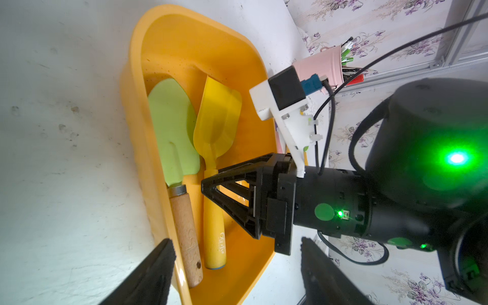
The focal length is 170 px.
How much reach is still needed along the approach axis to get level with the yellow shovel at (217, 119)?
148 millimeters.

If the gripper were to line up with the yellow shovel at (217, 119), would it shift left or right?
Left.

